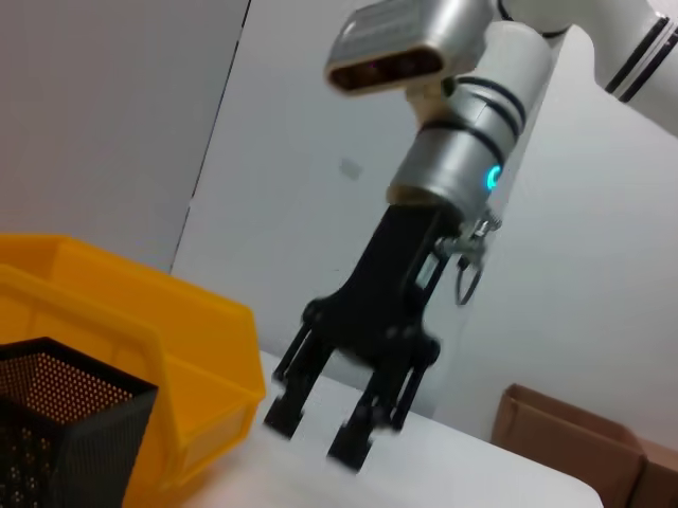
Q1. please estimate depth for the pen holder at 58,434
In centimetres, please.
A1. 25.8 cm

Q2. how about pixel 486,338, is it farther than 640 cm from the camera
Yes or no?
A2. no

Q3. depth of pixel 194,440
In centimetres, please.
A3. 40.2 cm

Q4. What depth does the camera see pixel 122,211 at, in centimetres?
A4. 73.9 cm

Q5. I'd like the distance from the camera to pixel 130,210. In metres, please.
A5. 0.755 m

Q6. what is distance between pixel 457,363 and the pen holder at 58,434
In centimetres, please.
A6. 253.1 cm

